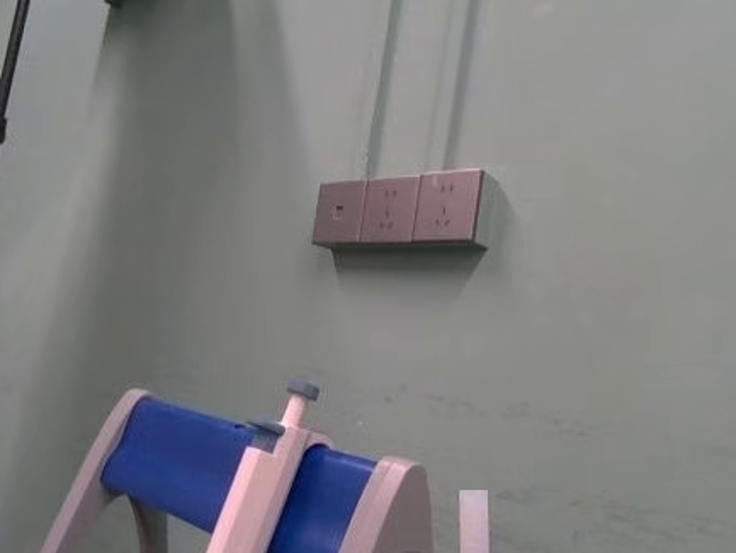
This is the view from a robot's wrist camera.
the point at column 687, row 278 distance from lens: 64 cm
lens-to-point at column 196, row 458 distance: 45 cm
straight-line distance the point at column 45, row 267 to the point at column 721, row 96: 138 cm
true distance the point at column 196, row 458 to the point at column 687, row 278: 49 cm
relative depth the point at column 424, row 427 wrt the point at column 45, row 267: -73 cm
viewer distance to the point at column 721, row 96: 66 cm
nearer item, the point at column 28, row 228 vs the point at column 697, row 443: the point at column 697, row 443
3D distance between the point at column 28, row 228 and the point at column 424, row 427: 122 cm
